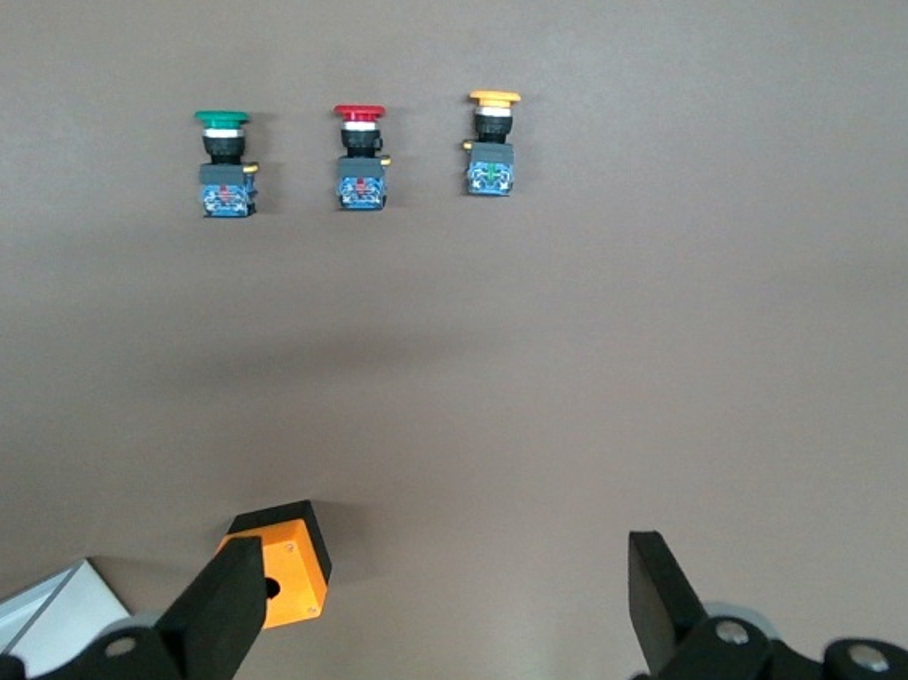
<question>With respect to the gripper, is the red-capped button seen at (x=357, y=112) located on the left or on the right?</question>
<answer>Left</answer>
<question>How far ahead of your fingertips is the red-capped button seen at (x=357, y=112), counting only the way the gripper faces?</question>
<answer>~31.1cm</answer>
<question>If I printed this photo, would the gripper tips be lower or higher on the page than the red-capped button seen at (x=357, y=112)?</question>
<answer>Lower</answer>
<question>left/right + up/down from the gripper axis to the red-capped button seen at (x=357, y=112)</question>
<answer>8.1cm to the left and 17.6cm up</answer>
